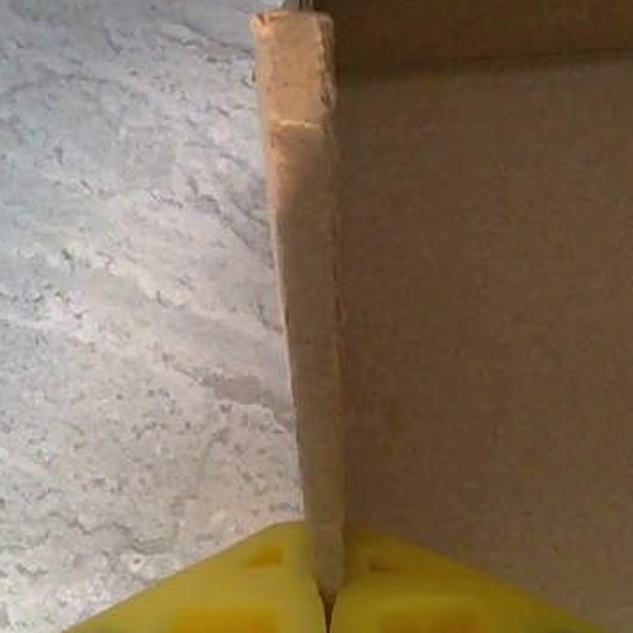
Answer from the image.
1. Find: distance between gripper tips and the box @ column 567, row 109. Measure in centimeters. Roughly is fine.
About 8 centimetres.
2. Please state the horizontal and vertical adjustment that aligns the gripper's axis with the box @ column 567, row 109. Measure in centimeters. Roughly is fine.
4 centimetres to the right and 5 centimetres up.
